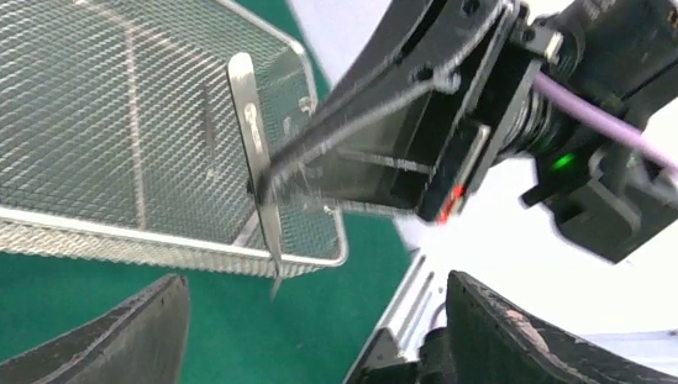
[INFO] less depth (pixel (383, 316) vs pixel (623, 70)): pixel (623, 70)
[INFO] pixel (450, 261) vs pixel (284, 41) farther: pixel (450, 261)
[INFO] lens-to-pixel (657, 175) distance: 13 inches
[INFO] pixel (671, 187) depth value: 13 inches
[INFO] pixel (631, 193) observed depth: 12 inches
